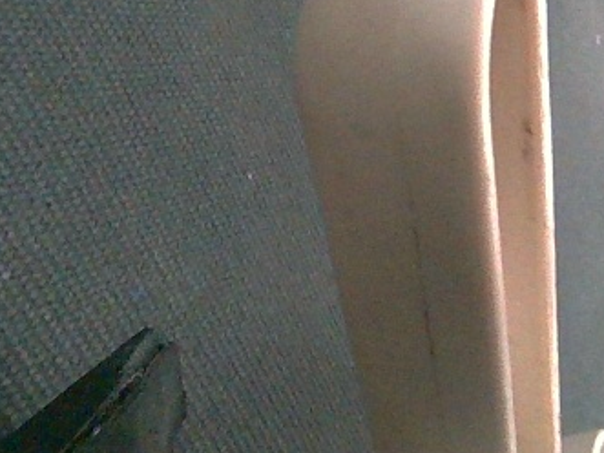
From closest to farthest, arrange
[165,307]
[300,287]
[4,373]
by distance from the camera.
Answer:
[4,373]
[165,307]
[300,287]

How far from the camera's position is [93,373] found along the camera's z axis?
0.314ft

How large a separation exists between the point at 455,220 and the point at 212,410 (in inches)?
4.44

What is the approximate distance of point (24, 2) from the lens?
0.14 metres

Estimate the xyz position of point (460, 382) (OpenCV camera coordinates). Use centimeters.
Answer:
(1.5, 1.5, 7.1)

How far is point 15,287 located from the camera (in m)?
0.13

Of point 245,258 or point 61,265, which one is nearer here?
point 61,265

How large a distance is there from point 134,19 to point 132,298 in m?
0.06

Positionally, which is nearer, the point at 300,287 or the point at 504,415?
the point at 504,415

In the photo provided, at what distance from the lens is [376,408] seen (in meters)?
0.08

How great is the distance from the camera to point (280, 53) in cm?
20.3

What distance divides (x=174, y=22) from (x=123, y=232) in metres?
0.05

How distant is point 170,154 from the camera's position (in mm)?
162

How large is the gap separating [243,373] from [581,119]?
44.4 centimetres

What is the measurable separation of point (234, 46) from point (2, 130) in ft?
0.23

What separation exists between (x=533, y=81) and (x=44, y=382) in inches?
3.72

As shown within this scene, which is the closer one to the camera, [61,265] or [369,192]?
[369,192]

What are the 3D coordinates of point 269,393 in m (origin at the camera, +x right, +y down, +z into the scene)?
(-0.007, 0.039, 0.180)

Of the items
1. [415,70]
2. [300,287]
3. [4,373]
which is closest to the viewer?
[415,70]

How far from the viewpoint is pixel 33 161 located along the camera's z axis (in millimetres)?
135

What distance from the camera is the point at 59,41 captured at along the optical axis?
142 millimetres

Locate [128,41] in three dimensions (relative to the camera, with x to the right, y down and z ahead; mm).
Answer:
(-35, -39, 156)

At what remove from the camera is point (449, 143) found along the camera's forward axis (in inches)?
2.39
